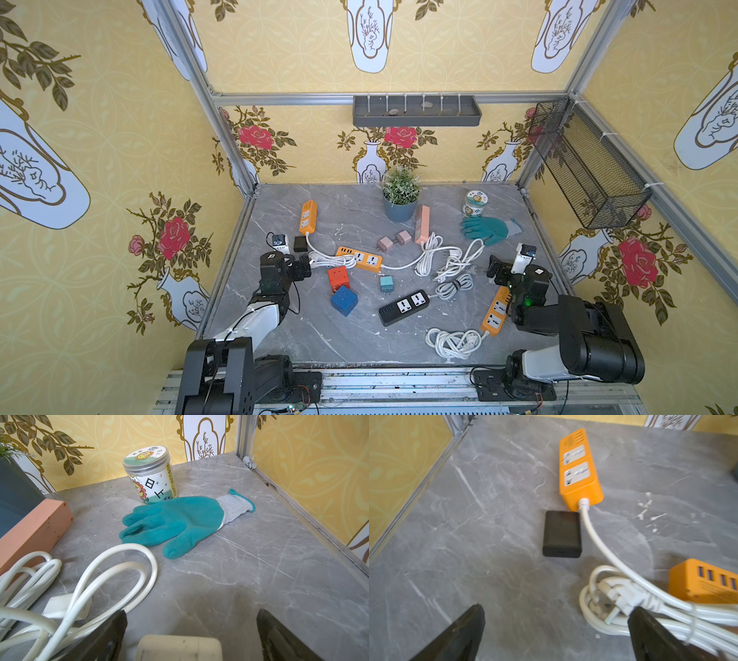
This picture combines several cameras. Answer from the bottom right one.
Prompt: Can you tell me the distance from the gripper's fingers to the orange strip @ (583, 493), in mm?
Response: 143 millimetres.

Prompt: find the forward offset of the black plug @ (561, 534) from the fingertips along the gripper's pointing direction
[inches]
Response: 4.2 inches.

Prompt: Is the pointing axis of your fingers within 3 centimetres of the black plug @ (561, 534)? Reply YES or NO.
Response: YES.

